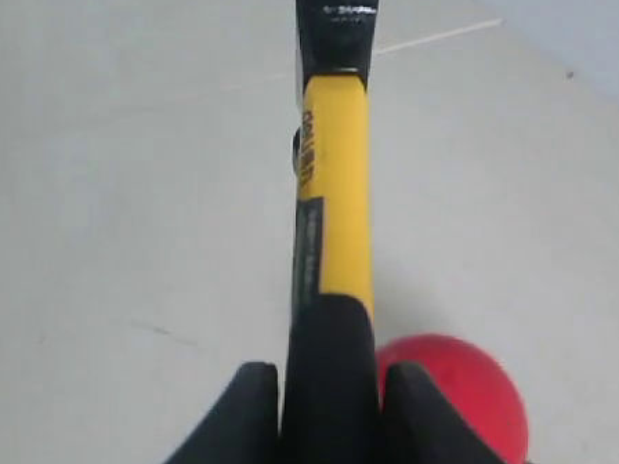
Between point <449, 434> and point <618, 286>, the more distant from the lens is point <618, 286>.
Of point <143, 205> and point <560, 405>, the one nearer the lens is point <560, 405>.
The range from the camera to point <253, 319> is 43.3 cm.
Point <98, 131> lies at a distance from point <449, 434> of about 56.1 cm.
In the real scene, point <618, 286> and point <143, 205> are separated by 34.0 cm, point to point.
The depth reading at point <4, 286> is 46.7 cm.
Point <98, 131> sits 59.6 cm from the camera.
